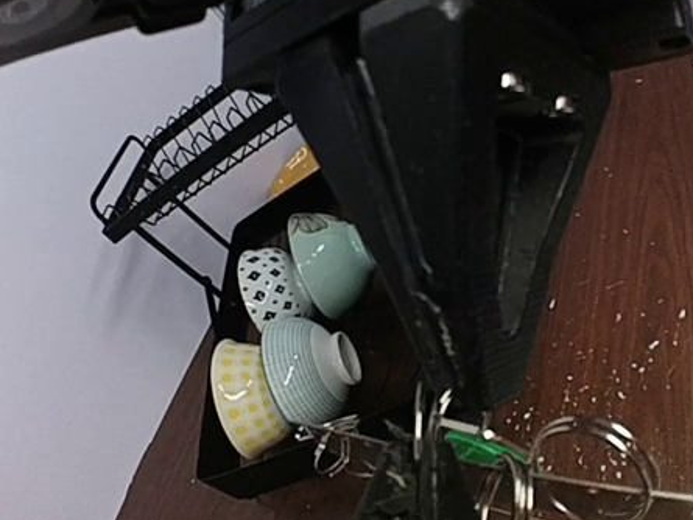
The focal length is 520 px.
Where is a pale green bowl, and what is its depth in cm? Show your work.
Position in the image: (329, 260)
Edge pixels: (303, 214), (353, 304)
Size in the image = √((353 - 303)² + (304 - 214)²) = 103 px
True size ≈ 10.3 cm
Depth = focal length × true size / size in the image = 520 × 10.3 / 103 = 52.0 cm
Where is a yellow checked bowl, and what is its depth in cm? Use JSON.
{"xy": [251, 397], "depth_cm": 41.5}
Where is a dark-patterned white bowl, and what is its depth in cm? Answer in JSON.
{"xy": [270, 281], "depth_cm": 51.3}
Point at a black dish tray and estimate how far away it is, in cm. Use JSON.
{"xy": [214, 477], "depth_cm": 39.9}
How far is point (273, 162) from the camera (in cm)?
88.7
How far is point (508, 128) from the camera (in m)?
0.115
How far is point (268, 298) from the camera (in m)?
0.506
